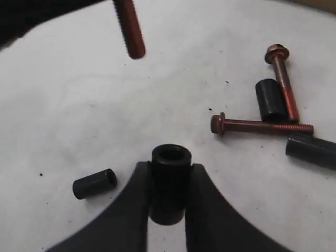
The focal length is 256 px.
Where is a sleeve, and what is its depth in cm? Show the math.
Location: (170, 185)
Endpoints: (170, 224), (171, 144)
Apparent size = sqrt((171 - 170)^2 + (224 - 144)^2) = 80 px
Actual size ≈ 3.6 cm
Distance from the camera = focal length * actual size / apparent size = 256 * 3.6 / 80 = 11.5 cm
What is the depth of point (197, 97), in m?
0.25
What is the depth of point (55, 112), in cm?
32.7
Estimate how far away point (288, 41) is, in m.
0.25
